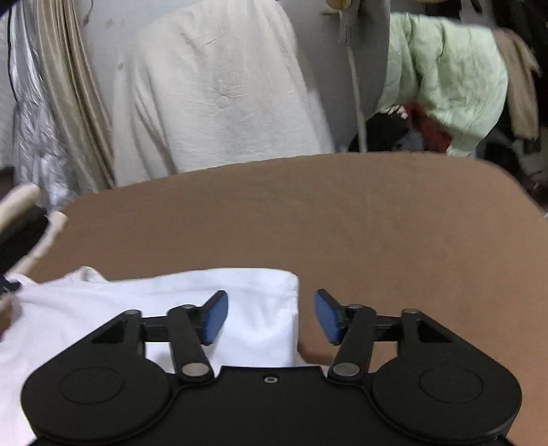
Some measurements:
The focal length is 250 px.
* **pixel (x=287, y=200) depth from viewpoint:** 39.0 cm
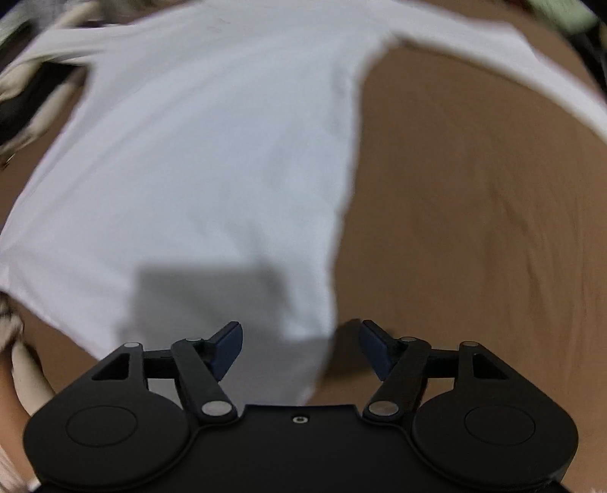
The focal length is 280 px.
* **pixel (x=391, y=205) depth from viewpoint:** 15.4 cm
